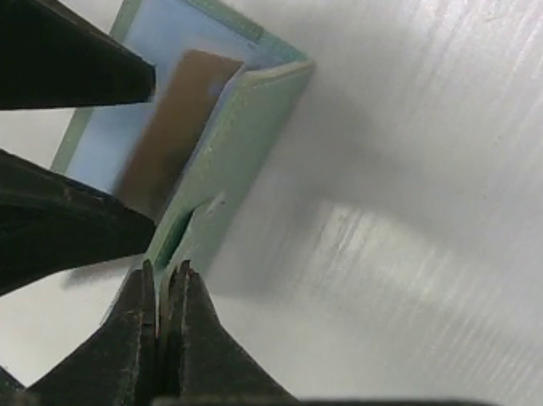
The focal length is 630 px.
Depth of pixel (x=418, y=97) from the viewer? 211 mm.
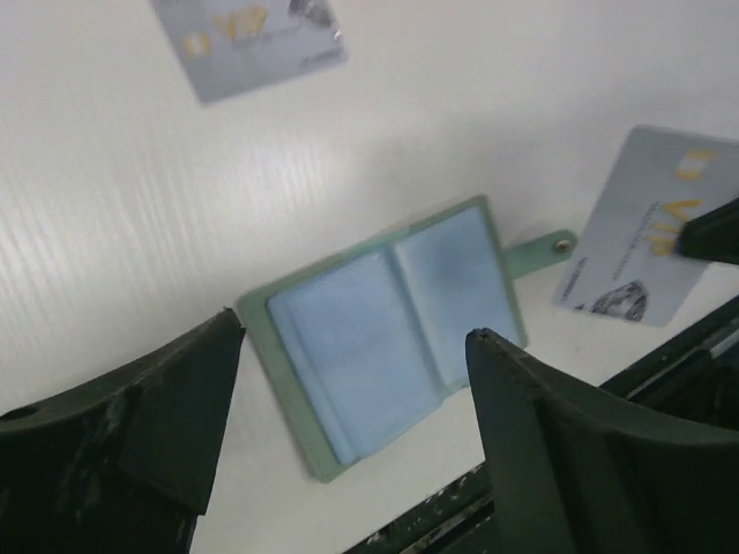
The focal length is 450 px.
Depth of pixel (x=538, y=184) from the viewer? 311 mm.
